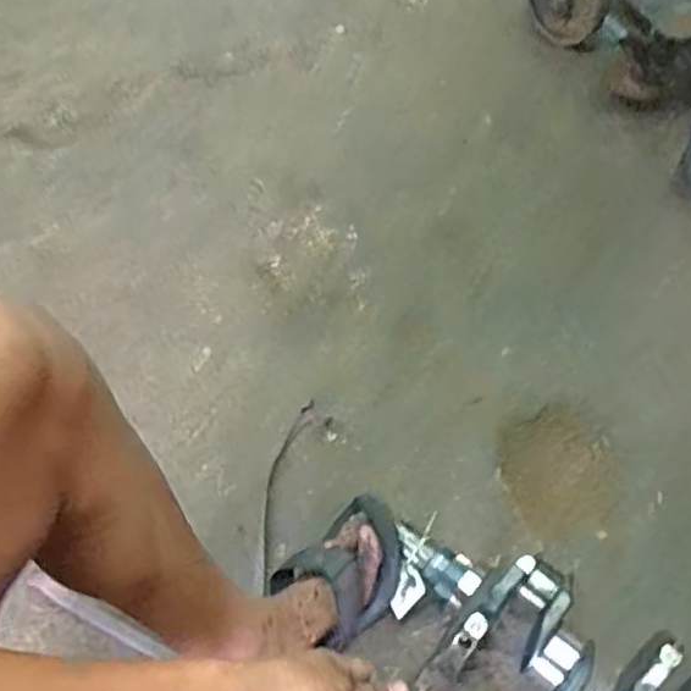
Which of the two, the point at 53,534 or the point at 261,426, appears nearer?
the point at 53,534

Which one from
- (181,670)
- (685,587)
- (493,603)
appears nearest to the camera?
(181,670)

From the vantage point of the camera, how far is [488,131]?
1224 millimetres

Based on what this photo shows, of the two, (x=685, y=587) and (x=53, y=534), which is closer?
(x=53, y=534)

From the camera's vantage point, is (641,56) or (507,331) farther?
(641,56)

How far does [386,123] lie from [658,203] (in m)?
0.471

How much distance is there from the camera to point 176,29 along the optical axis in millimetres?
1418

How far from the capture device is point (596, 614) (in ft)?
2.553

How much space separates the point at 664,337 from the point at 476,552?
43.0 cm

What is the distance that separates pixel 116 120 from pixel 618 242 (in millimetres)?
876

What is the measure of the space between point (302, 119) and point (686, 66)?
0.630 m

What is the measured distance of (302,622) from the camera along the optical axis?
27.51 inches

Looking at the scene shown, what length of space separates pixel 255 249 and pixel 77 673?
2.609 feet

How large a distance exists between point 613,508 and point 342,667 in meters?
0.492

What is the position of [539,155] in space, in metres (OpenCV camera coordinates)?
(0.319, -0.305, 1.201)

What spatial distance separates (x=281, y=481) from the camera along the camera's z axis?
0.890 meters

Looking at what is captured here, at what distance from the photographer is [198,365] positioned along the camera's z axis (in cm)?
98.4

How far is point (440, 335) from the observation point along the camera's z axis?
0.998 m

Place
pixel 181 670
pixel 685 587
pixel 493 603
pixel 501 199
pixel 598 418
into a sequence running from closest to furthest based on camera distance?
pixel 181 670 < pixel 493 603 < pixel 685 587 < pixel 598 418 < pixel 501 199

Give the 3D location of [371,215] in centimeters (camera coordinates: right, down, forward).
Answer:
(4.4, -19.7, 114.6)

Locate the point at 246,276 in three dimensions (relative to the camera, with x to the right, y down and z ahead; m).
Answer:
(-0.142, -0.096, 1.073)

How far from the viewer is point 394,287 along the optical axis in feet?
3.445

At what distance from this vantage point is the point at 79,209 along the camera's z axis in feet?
3.838
